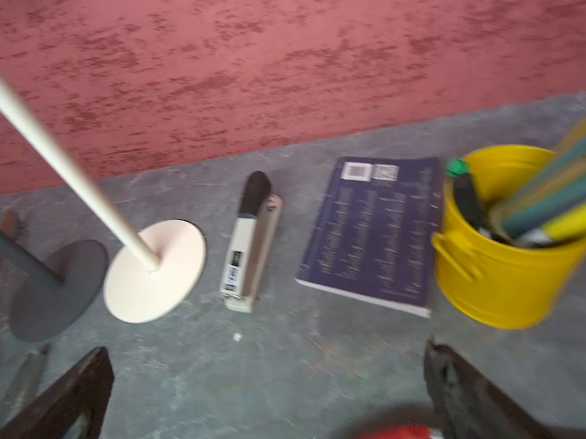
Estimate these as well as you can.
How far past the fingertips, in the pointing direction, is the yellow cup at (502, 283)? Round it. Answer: 12 centimetres.
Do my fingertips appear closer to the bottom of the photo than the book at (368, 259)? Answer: Yes.
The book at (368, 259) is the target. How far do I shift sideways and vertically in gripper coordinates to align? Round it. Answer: The gripper should go 11 centimetres to the right and 13 centimetres down.
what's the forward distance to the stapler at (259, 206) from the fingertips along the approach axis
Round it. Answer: 27 centimetres.
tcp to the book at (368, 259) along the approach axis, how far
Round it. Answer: 21 centimetres.
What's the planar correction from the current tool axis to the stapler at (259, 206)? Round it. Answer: 1 centimetre to the left, then 10 centimetres down.
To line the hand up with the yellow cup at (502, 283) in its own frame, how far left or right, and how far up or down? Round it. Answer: 17 centimetres to the right, then 8 centimetres down.
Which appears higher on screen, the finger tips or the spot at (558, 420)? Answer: The finger tips are higher in the photo.
